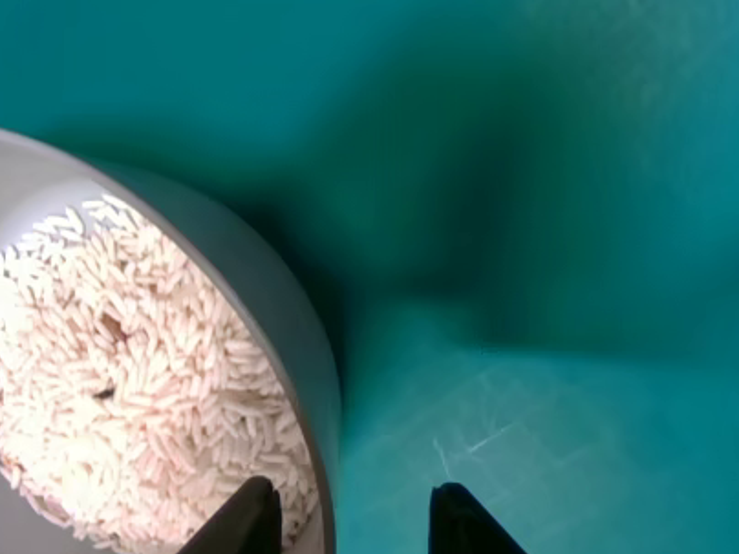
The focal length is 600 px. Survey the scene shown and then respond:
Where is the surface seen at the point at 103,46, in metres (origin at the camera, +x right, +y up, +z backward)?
(-0.056, 0.049, -0.125)

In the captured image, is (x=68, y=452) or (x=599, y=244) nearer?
(x=599, y=244)

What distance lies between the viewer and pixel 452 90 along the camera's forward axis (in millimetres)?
111

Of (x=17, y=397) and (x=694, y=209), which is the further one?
(x=17, y=397)

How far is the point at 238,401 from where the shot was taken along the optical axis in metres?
0.126

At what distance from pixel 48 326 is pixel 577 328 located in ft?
0.377

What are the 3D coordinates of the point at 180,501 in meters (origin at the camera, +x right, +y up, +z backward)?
(-0.043, -0.051, -0.133)

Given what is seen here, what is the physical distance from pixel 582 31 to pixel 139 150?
9.1 cm

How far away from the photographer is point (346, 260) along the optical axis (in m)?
0.124

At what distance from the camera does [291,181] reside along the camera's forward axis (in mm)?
123

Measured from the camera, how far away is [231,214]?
125 mm

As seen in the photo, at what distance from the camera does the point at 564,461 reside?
124mm

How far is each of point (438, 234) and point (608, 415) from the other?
0.050 m

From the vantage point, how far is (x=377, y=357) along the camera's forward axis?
0.419 feet

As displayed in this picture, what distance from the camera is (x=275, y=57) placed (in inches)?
4.62

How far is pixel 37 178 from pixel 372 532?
0.356 ft

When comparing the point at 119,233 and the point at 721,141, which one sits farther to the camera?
the point at 119,233

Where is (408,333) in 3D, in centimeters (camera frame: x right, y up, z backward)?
(0.8, -1.2, -12.5)

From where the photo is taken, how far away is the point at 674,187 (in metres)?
0.107

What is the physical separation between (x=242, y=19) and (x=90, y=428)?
0.096 m

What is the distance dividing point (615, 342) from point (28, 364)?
0.129 metres
